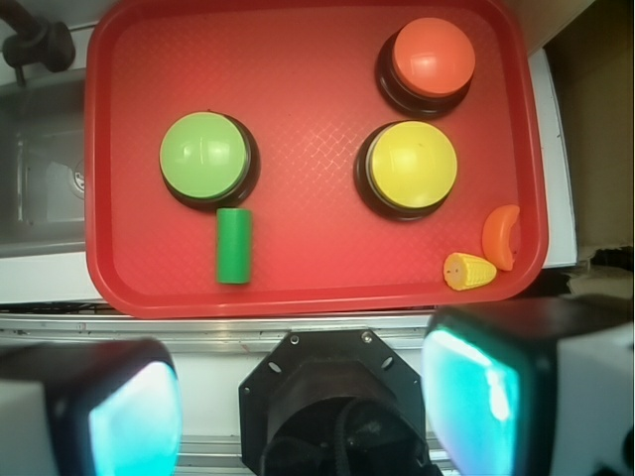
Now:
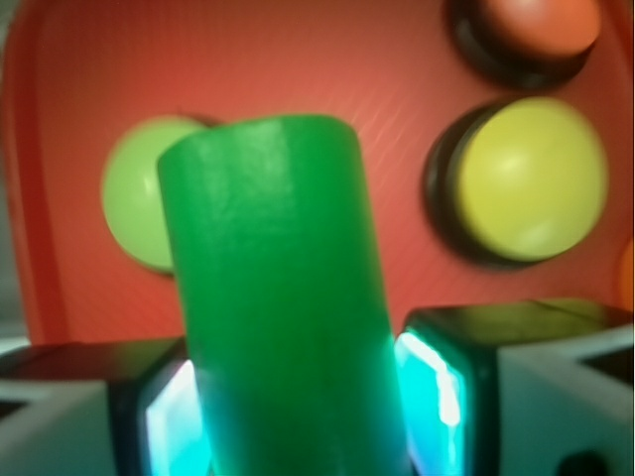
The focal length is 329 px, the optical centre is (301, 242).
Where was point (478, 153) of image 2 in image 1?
[378, 148]
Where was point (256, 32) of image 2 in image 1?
[261, 68]
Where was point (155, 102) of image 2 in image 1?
[193, 104]
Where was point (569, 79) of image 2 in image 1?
[447, 113]
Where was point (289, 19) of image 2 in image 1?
[282, 63]
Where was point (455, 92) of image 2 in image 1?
[377, 116]
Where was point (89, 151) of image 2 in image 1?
[146, 129]
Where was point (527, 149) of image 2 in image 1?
[405, 148]
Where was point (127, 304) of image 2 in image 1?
[162, 229]
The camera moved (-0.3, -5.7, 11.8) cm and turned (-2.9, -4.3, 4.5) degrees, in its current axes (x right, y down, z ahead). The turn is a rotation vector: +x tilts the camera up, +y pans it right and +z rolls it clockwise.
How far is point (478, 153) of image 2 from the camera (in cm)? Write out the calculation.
In image 1: (378, 148)
Lens distortion: small
Corrected for the turn = (378, 148) rotated by (2.9, 4.3, -4.5) degrees = (397, 121)
Parallax in x = 397 - 478 = -81 px
Pixels from centre = 397 - 301 = 96 px
Depth = (focal length · move right - pixels from centre · move ahead) / parallax = (329 · (-0.3) - 96 · 11.8) / (-81) = (-98.7 - 1132.8) / (-81) = -1231.5 / (-81) = 15.2 cm
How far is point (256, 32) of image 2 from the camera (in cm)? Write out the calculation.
In image 1: (261, 68)
Lens distortion: too large to triangulate
Depth by eye ≈ 18.8 cm
